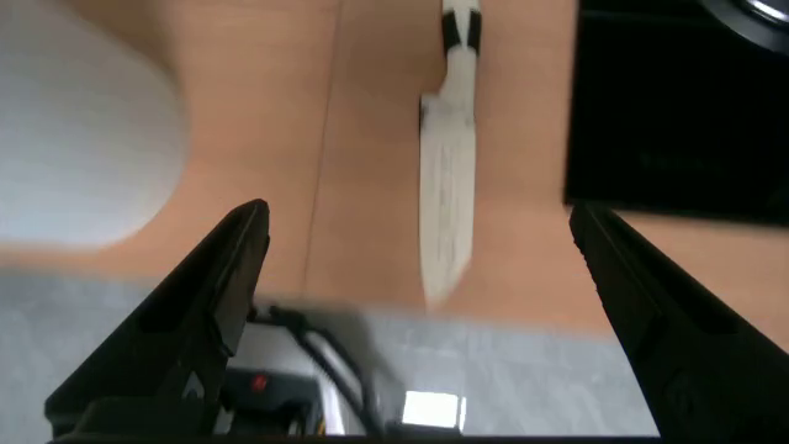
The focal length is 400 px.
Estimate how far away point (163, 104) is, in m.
0.31
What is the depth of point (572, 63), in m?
0.33
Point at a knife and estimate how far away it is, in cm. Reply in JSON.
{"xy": [448, 135], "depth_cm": 31.7}
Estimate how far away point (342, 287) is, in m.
0.32
